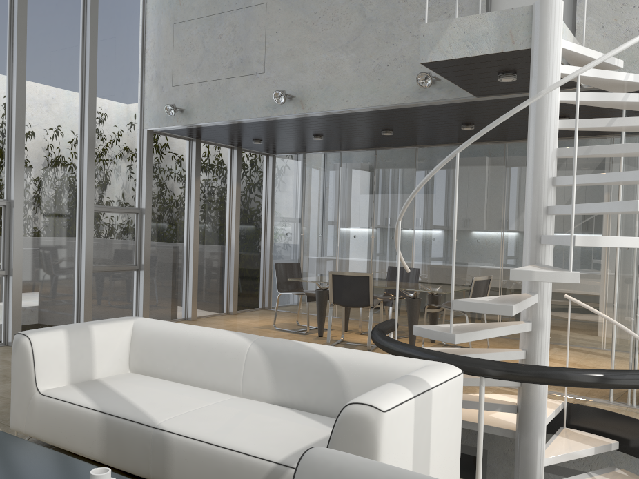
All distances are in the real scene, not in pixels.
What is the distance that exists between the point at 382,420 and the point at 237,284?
7.69 m

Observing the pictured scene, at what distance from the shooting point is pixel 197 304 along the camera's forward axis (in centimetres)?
933

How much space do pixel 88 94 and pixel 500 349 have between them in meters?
5.83

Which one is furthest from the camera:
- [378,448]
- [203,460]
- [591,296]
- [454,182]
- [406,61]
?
[454,182]

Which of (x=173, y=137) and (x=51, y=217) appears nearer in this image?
(x=51, y=217)

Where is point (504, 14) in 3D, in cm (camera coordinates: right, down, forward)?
(132, -160, 437)

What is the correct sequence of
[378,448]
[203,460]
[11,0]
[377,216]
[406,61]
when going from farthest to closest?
1. [377,216]
2. [11,0]
3. [406,61]
4. [203,460]
5. [378,448]

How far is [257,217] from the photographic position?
1047 cm

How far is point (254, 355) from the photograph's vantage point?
12.0 feet

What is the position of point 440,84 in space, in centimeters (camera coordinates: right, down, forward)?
(118, -151, 597)

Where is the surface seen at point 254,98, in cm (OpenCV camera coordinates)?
(-77, -166, 726)

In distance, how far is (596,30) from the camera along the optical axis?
5.19m

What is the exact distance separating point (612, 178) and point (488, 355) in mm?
1373

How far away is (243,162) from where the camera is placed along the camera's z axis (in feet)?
33.2

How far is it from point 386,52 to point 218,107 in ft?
7.66

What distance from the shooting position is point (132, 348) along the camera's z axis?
4.21 m

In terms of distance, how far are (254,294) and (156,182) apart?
2.81 metres

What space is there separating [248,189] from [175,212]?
1.66m

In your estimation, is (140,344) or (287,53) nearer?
(140,344)

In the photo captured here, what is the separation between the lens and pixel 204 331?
397 centimetres

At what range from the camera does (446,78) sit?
5130 millimetres

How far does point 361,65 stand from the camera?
6457mm

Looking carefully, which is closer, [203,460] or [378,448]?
[378,448]
